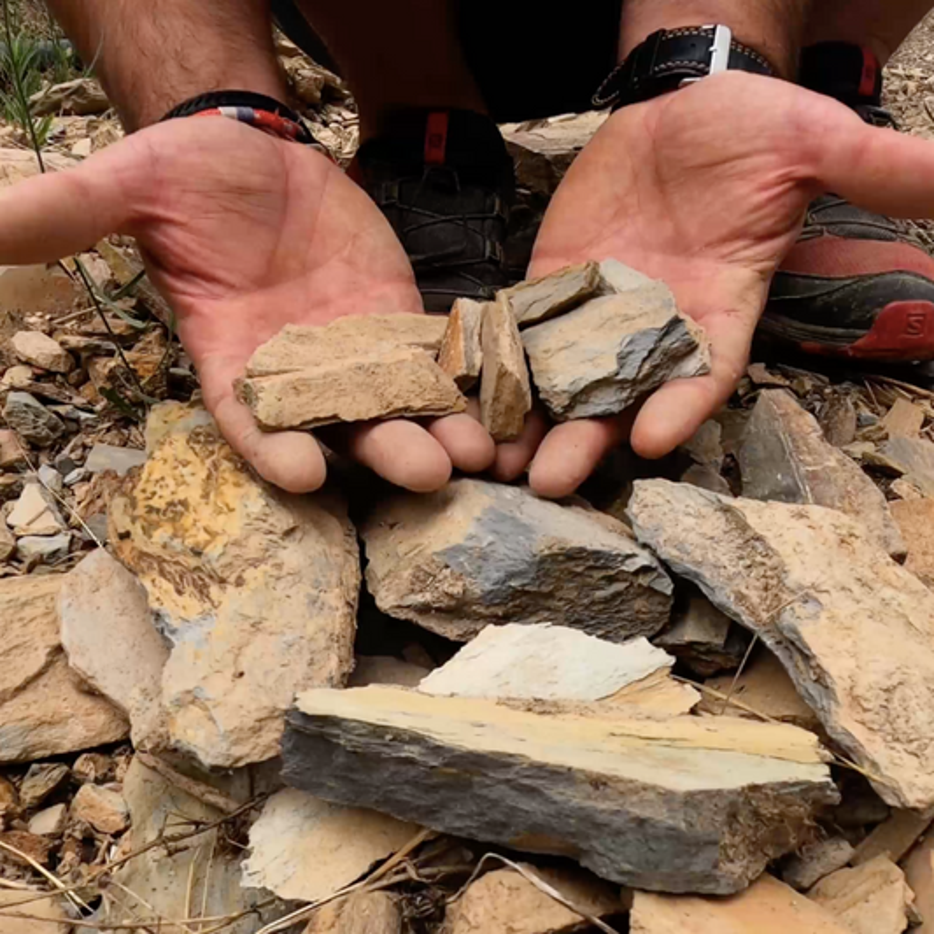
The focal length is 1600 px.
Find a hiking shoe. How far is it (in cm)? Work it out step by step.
Position in the image: (445, 200)
Edges: (421, 113), (474, 298)
Apparent span = √((474 − 421)² + (298 − 113)²) = 192 px
Physical span ≈ 11.0 cm
Distance from the camera = focal length × physical span ÷ apparent span = 1600 × 11.0 ÷ 192 = 91.7 cm
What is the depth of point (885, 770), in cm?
56.1
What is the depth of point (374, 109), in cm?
97.5
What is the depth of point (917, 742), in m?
0.567
